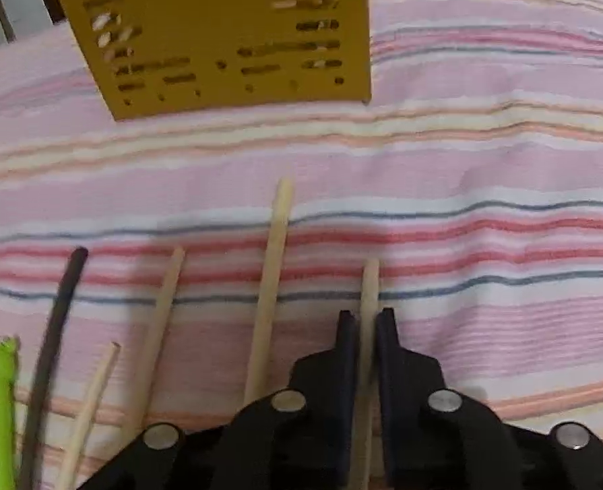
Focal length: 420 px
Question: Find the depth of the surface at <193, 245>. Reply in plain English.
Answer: Looks like 157 millimeters.

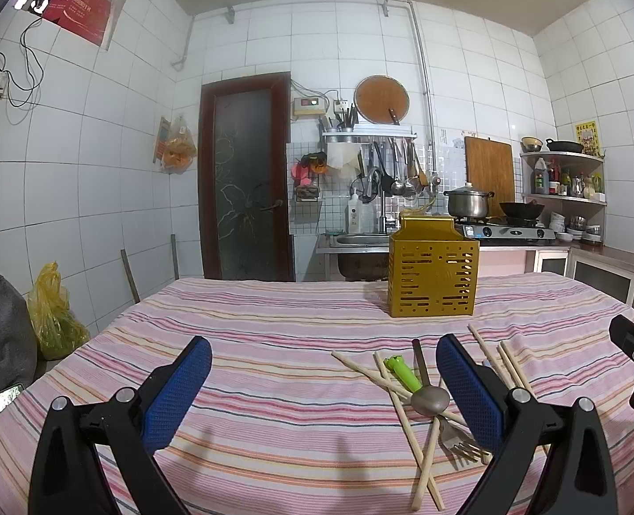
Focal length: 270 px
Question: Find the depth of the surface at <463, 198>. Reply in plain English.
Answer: Looks like 1293 millimeters.

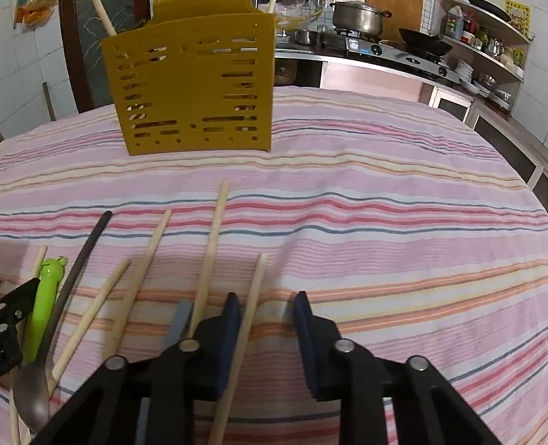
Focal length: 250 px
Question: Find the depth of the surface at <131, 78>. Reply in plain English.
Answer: Looks like 168 millimeters.

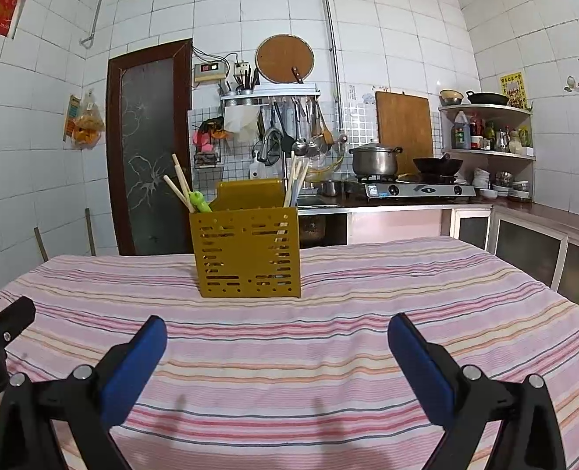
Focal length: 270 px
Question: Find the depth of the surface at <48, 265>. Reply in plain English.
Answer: Looks like 467 millimeters.

